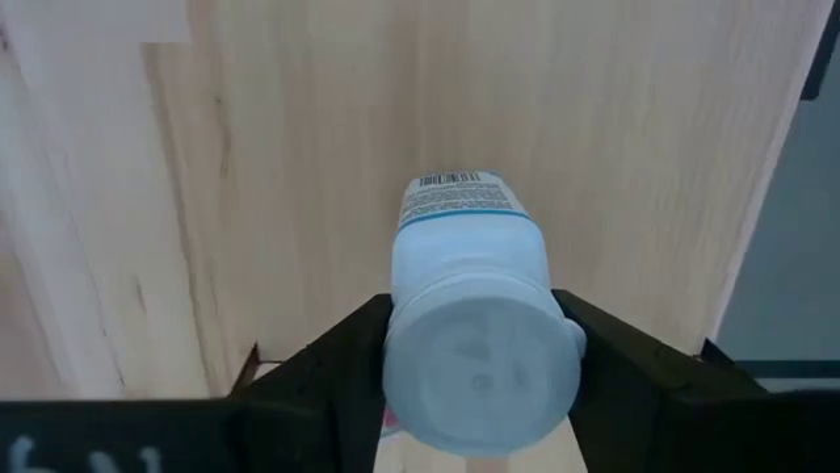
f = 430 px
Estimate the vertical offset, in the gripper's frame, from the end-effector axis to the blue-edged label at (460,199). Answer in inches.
Go 1 in up.

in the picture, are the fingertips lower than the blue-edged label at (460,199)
Yes.

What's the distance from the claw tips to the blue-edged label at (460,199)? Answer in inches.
About 1 in straight-line.

